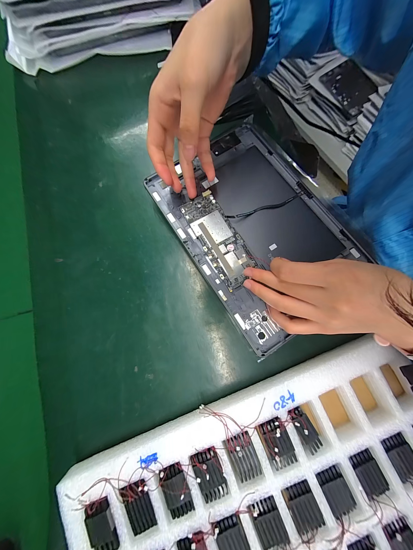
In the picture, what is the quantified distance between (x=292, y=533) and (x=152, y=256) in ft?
1.006

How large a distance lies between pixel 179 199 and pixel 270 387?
0.236 m

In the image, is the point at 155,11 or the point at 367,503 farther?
the point at 155,11

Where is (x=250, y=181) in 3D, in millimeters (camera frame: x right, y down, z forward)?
(57, -123, 236)

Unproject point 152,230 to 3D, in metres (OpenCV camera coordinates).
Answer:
(-0.074, -0.061, 0.247)

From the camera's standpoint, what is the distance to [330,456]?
0.172 meters

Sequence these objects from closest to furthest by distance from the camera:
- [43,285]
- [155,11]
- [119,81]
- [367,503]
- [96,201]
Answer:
[367,503]
[43,285]
[96,201]
[155,11]
[119,81]

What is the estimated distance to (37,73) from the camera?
304 millimetres

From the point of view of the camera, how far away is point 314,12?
0.176 m

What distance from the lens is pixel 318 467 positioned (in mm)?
169

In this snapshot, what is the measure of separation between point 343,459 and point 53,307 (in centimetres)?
35.3

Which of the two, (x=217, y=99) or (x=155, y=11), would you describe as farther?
(x=155, y=11)

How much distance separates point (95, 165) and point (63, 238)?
120mm

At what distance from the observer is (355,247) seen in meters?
0.210

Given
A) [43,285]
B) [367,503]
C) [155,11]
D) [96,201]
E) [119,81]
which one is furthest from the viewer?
[119,81]

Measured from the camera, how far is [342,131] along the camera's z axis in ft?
2.897

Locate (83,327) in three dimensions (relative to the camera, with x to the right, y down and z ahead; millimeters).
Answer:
(-154, 65, 225)

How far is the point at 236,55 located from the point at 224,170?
97mm

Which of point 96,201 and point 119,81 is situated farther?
point 119,81

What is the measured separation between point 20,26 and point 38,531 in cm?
68.1

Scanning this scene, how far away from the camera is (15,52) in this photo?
29.0 centimetres

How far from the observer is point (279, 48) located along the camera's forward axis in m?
0.189

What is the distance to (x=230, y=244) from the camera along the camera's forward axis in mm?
212
